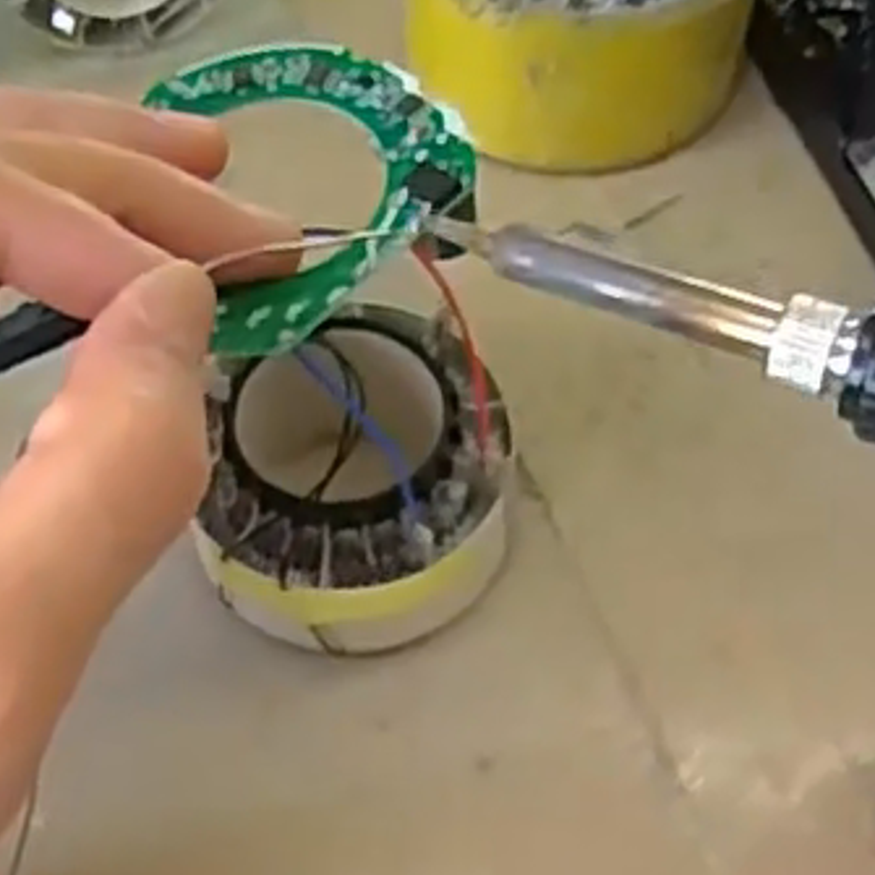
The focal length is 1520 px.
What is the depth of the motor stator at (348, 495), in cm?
30.0
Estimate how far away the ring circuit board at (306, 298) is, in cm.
24.6
